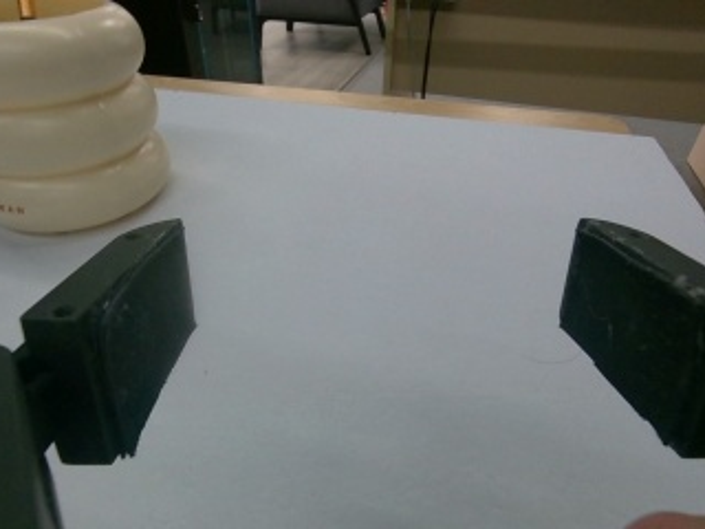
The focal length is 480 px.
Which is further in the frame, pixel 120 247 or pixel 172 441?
pixel 172 441

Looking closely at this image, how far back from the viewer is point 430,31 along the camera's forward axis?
1.401m

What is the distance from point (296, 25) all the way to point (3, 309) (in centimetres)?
413.4

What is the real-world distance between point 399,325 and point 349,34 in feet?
12.722

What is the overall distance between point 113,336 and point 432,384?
125mm

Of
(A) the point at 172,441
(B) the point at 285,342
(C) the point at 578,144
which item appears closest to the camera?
(A) the point at 172,441

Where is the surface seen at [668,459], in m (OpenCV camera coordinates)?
(0.100, 0.062, 0.150)

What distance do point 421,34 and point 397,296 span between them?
140.3 cm

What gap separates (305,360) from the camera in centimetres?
18.2

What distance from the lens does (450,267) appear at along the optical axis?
0.731 feet

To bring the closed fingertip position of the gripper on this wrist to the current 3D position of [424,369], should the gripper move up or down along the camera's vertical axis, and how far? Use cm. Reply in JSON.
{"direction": "down", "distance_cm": 3.3}

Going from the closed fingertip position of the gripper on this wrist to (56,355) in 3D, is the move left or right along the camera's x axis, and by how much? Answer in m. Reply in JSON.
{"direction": "left", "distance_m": 0.050}

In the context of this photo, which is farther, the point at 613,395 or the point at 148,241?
the point at 613,395

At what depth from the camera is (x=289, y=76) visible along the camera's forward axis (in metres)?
2.806

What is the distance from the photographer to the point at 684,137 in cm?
210.9

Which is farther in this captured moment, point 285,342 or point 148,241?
point 285,342

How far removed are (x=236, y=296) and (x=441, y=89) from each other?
1425mm

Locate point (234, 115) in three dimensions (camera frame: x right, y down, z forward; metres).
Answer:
(-0.094, -0.119, 0.383)

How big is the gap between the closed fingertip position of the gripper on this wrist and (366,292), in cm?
9.8

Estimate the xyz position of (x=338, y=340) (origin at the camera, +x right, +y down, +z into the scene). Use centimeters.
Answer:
(-0.6, 3.0, 19.0)

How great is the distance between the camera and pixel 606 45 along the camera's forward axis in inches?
50.77

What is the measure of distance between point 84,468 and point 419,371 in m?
0.115

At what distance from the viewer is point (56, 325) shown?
6.5 centimetres

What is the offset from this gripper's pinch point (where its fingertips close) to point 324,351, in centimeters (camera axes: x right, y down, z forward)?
(-1.9, 2.7, 7.3)

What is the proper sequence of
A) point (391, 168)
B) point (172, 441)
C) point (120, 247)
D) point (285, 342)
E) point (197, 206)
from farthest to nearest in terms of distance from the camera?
point (391, 168), point (197, 206), point (285, 342), point (172, 441), point (120, 247)

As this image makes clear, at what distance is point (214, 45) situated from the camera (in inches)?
65.39

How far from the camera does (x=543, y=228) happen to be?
9.86 inches
